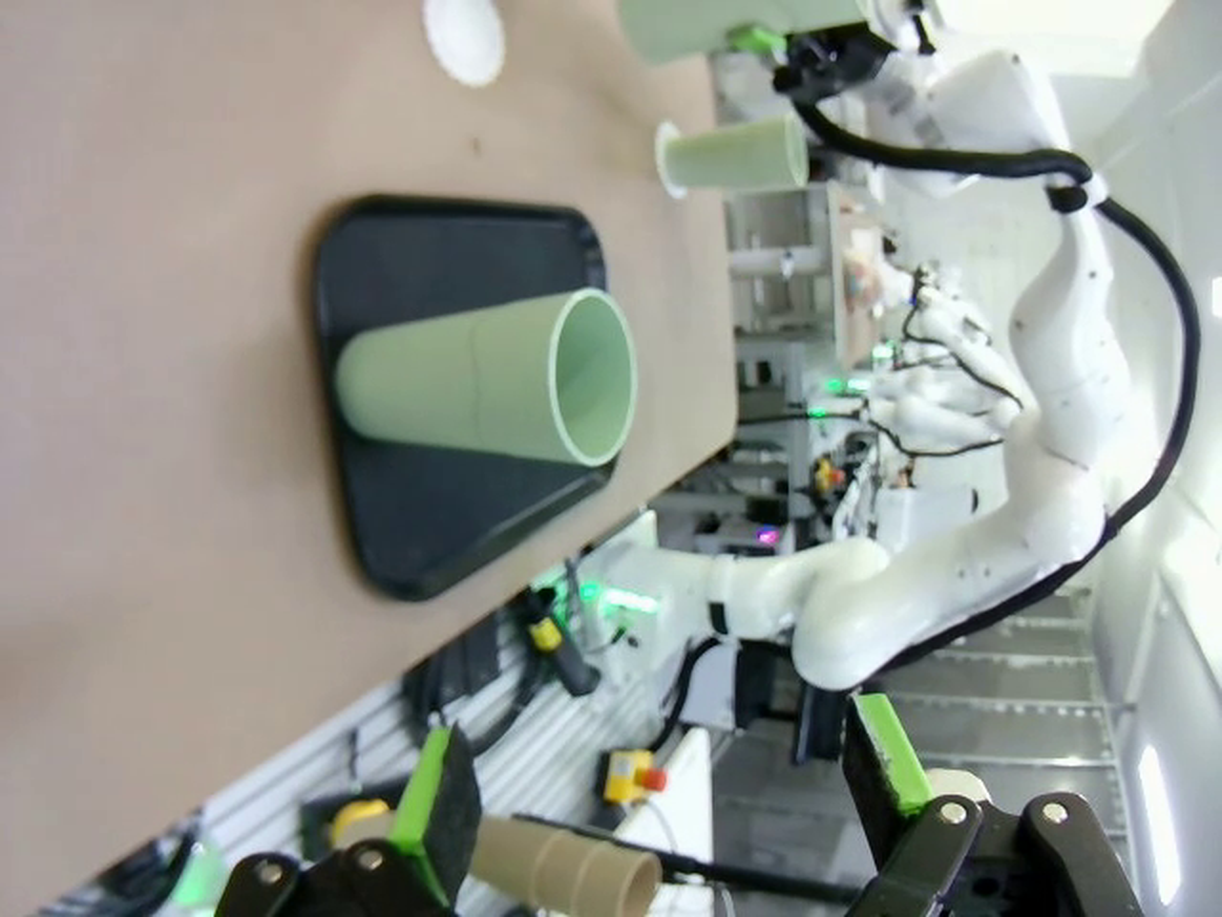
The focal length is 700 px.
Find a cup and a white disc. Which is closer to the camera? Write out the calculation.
Cup: pixel (527, 377), depth: about 30.8 cm
White disc: pixel (464, 29), depth: about 45.2 cm
Compare the depths: 30.8 < 45.2
Closer: cup
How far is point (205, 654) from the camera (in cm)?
31.2
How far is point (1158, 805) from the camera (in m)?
2.615
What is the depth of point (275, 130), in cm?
32.6
